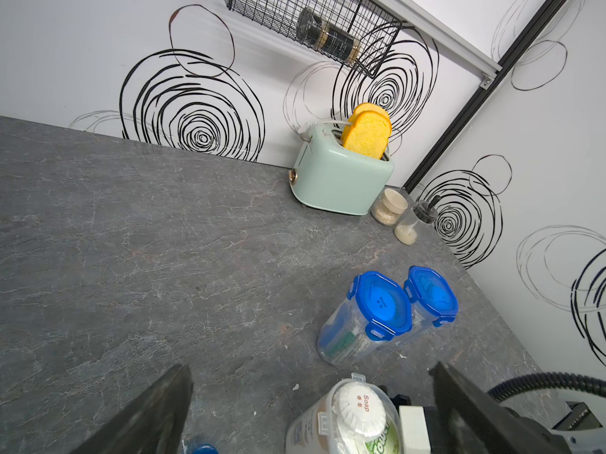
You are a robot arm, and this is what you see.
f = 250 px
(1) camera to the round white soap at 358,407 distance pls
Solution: 22.7 cm
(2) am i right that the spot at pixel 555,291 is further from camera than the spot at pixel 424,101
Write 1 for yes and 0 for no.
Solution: 0
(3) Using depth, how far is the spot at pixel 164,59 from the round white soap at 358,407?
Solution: 63.5 cm
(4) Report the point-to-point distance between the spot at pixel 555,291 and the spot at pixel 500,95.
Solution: 53.6 cm
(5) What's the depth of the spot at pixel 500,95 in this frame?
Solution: 74.4 cm
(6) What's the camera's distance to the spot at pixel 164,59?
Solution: 51.3 cm
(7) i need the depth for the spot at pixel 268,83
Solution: 60.2 cm
